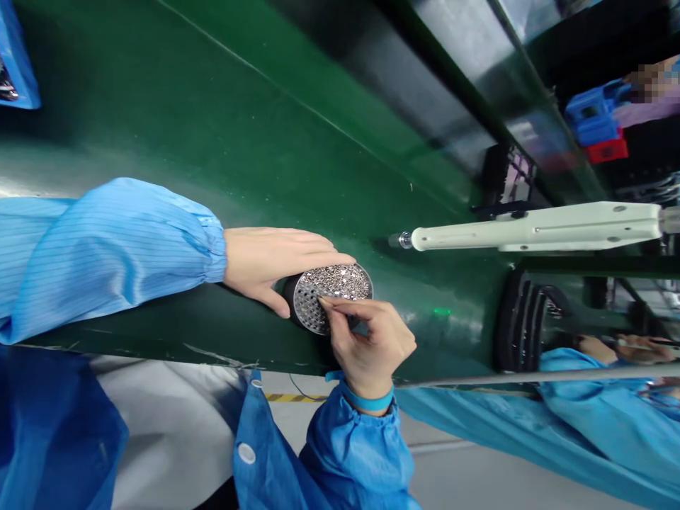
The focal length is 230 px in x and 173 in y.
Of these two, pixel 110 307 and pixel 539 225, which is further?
pixel 539 225

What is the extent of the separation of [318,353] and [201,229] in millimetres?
240

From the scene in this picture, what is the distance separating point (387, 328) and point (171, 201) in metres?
0.225

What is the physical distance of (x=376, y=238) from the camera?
0.352m

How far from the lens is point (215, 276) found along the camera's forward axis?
0.152m

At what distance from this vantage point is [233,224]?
208 mm

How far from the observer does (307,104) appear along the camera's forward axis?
0.283 m

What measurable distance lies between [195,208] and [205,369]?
0.323m

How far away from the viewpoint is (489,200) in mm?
575

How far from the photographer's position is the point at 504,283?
64.6 cm

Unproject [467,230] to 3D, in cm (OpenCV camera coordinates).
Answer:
(11.3, -3.1, 25.9)

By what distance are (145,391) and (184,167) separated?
0.319 meters

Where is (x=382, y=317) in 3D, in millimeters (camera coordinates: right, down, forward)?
(35, 73, 219)

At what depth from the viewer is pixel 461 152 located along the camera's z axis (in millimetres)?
530

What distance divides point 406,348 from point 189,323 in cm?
19.5

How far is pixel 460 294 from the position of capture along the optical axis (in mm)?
513

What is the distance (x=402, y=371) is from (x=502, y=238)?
0.293m

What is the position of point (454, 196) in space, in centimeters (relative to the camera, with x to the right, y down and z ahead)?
(19.6, -14.3, 49.7)

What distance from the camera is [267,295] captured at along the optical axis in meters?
0.202
